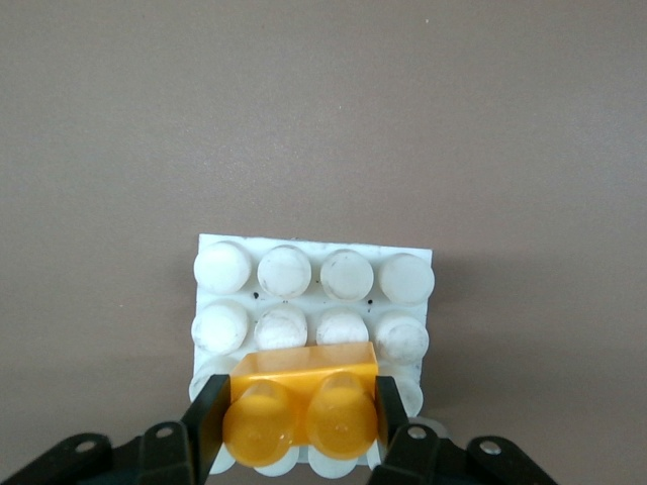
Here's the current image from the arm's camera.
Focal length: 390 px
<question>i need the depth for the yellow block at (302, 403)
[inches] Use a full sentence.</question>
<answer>The camera is separated from the yellow block at (302, 403) by 6.0 inches.</answer>
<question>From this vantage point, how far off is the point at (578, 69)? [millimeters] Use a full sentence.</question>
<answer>Along the camera's viewing axis, the point at (578, 69) is 213 millimeters out.</answer>
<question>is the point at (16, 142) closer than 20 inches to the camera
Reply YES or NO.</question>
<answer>YES</answer>
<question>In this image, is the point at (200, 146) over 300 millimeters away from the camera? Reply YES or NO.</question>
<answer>NO</answer>
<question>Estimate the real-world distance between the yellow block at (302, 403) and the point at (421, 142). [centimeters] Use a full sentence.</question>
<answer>The yellow block at (302, 403) and the point at (421, 142) are 14.6 centimeters apart.</answer>
